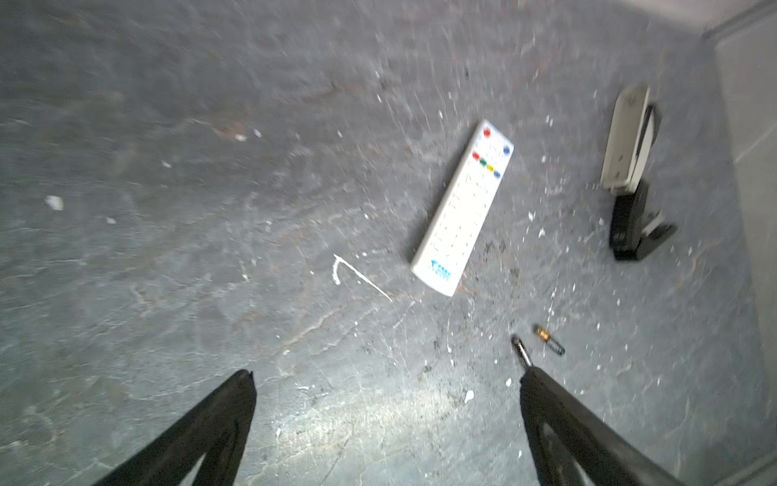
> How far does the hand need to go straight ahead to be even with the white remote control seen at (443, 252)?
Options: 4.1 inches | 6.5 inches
6.5 inches
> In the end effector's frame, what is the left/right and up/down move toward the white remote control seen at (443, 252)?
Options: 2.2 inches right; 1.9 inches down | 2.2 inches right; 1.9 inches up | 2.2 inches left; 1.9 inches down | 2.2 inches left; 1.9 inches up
2.2 inches right; 1.9 inches down
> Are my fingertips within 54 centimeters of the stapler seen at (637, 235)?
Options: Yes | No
Yes
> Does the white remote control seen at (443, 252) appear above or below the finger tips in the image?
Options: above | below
above
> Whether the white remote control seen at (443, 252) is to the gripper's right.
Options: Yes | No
Yes
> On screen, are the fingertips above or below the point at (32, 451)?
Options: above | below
above
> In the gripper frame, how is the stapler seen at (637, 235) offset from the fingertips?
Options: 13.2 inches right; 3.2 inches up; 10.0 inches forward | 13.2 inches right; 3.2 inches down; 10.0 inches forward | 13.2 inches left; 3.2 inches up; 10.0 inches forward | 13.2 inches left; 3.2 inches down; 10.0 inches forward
13.2 inches right; 3.2 inches down; 10.0 inches forward
